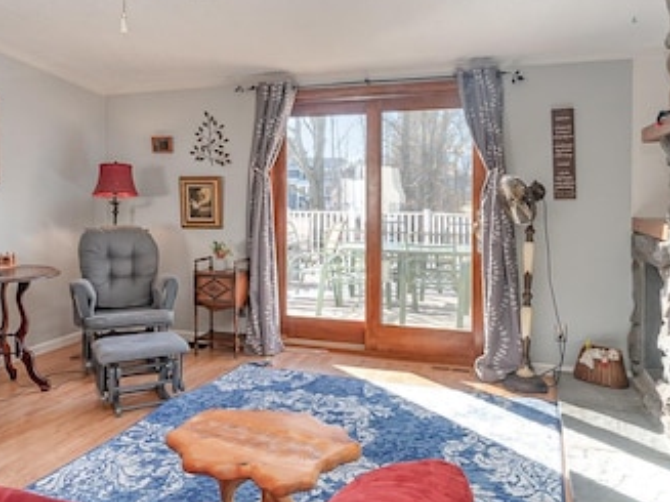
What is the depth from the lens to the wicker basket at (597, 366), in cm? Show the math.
Edge pixels: (573, 369), (626, 370)
Actual size parallel to the image plane ≈ 34.9 cm
Size in pixels = √((626 - 573)² + (370 - 369)²) = 53 px
Focal length ≈ 550 px
Depth = focal length · actual size / size in pixels = 550 · 34.9 / 53 = 362.2 cm
